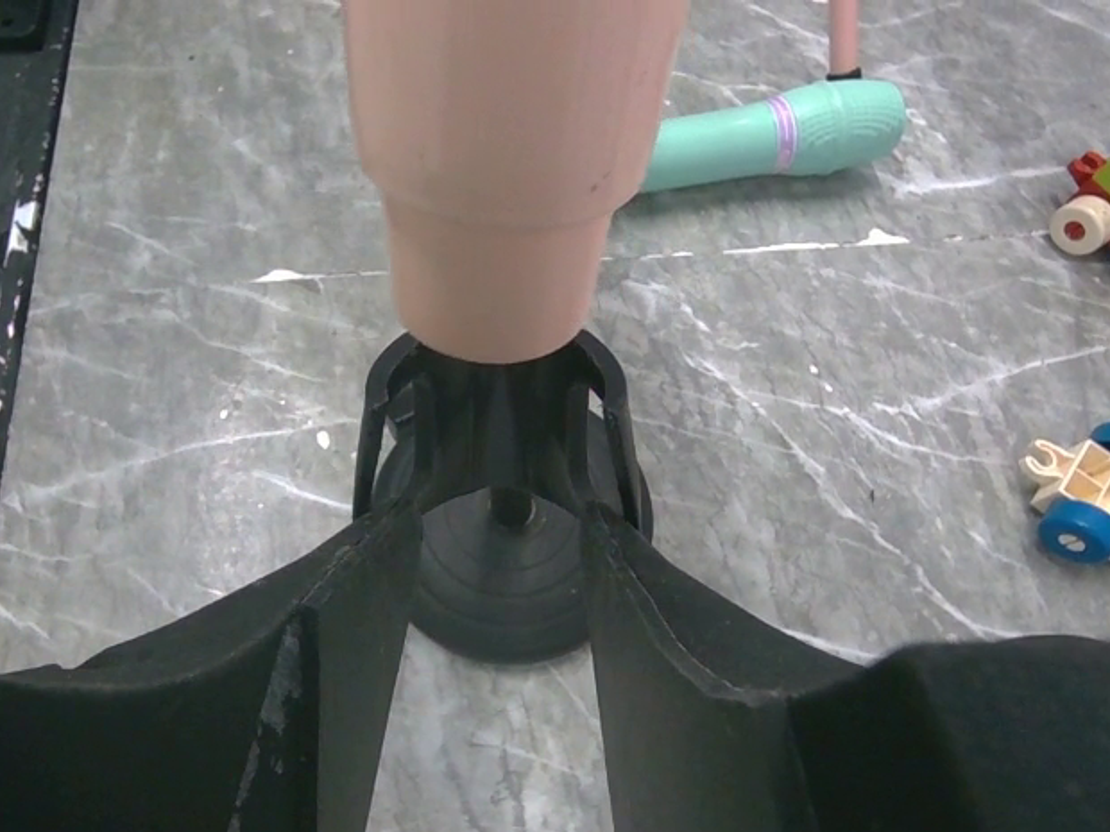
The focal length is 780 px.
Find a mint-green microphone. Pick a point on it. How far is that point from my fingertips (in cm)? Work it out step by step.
Where the fingertips would meet: pixel (489, 523), depth ≈ 14.9 cm
Mint-green microphone: pixel (829, 126), depth ≈ 37.7 cm
Forward = object depth − fingertip depth = 37.7 − 14.9 = 22.8 cm
Right of the fingertips ≈ 15.7 cm
Down from the fingertips ≈ -16.5 cm
Total distance = √(forward² + right² + down²) = √(22.8² + 15.7² + (-16.5)²) = 32.2 cm
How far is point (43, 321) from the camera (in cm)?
35.2
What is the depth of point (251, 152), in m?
0.397
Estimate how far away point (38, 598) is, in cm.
30.4
